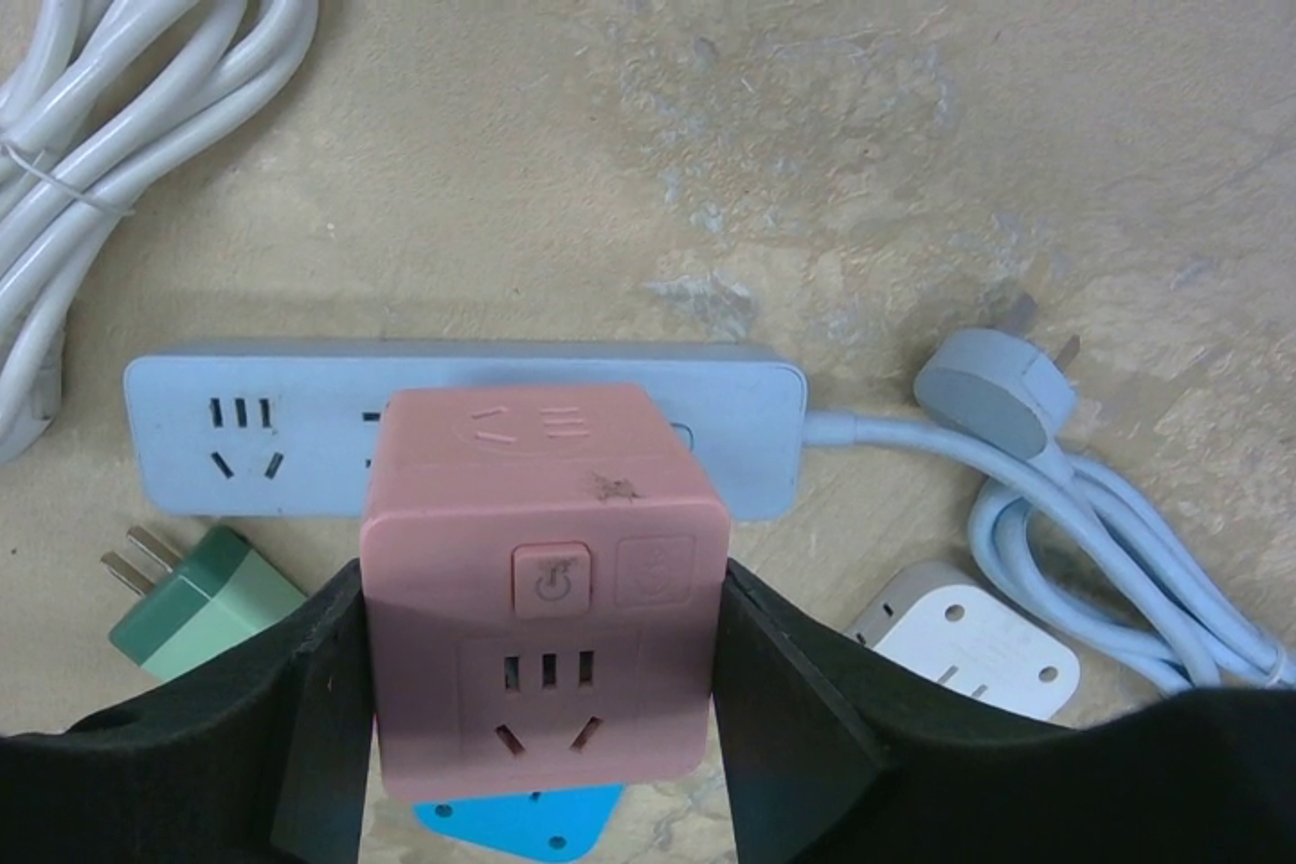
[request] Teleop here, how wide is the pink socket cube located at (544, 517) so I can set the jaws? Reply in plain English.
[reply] The real-world width of the pink socket cube located at (544, 517) is close to 5.5cm.
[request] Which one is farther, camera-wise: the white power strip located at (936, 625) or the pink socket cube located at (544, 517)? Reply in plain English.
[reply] In this photo, of the white power strip located at (936, 625) and the pink socket cube located at (544, 517), the more distant one is the white power strip.
